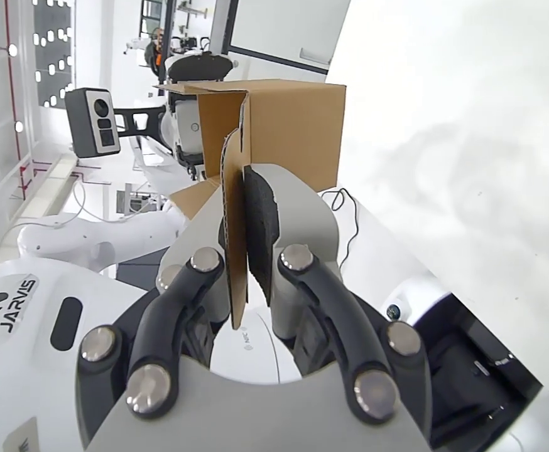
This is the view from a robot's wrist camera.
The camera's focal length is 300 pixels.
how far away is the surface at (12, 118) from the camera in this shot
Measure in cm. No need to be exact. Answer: about 549 centimetres
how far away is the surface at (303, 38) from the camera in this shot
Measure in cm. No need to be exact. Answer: about 95 centimetres
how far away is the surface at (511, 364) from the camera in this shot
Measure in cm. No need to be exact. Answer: about 75 centimetres
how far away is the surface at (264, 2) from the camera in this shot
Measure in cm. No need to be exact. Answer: about 86 centimetres
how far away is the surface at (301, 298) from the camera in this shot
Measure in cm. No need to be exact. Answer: about 8 centimetres
